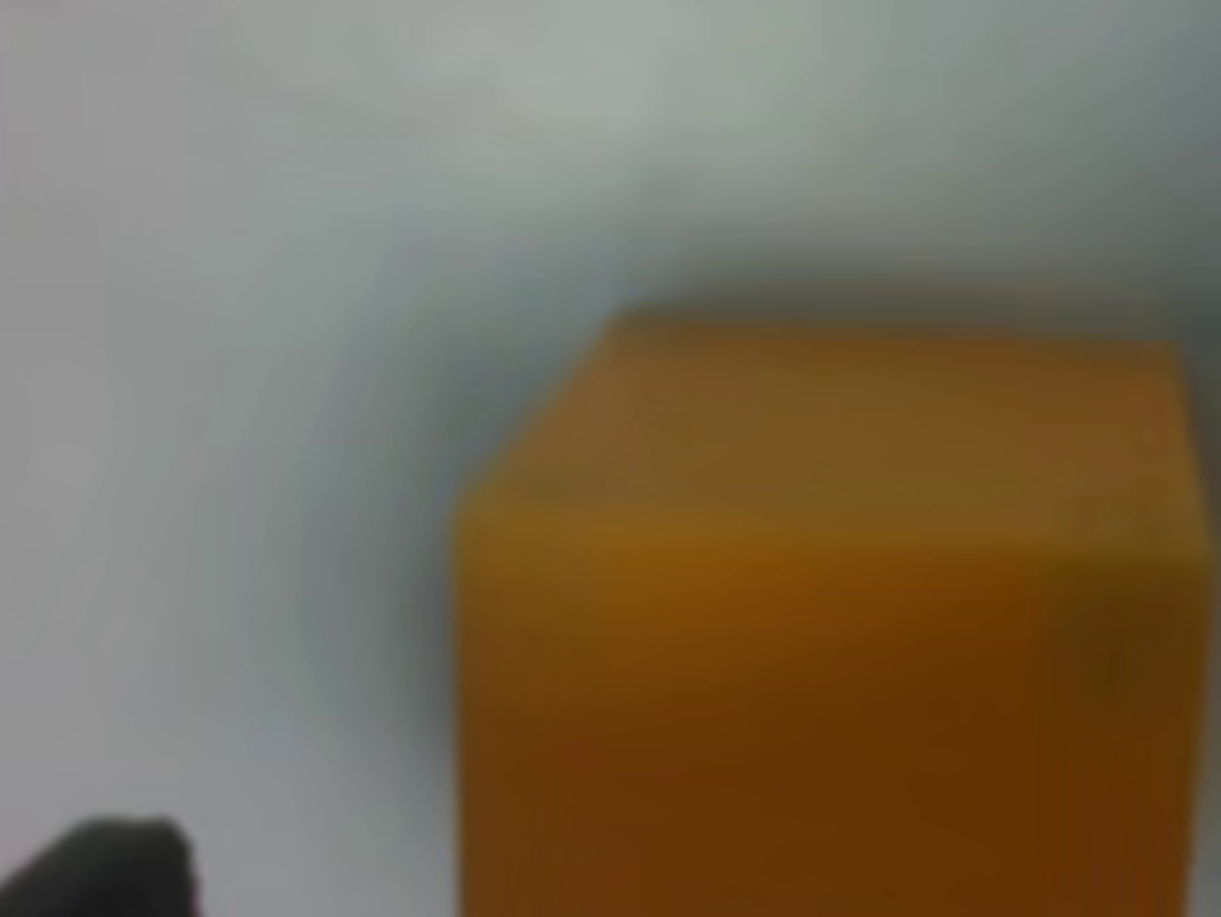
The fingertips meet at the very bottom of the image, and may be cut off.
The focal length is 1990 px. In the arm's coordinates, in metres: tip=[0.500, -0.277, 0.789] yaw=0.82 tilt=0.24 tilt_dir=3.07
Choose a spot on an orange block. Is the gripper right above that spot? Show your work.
Orange block: at (836, 614)
Spot straight below the gripper: (860, 892)
Gap right in the picture ~ 0.000 m
Gap up in the picture ~ 0.021 m
Picture right, in the arm's axes = (cos(yaw), sin(yaw)) = (cos(0.82), sin(0.82)) = (0.682, 0.731)
Picture up, in the arm's axes = (-sin(yaw), cos(yaw)) = (-0.731, 0.682)
Move = gap right * picture right + gap up * picture up = 0.000 * (0.682, 0.731) + 0.021 * (-0.731, 0.682) = (-0.015, 0.014) m
Goal = tip + move = (0.500, -0.277) + (-0.015, 0.014) = (0.485, -0.263) m
Length of the move = sqrt((-0.015)**2 + 0.014**2) = 0.021 m
Lined up (within 0.02 m)? 0.021 >= 0.02, so no
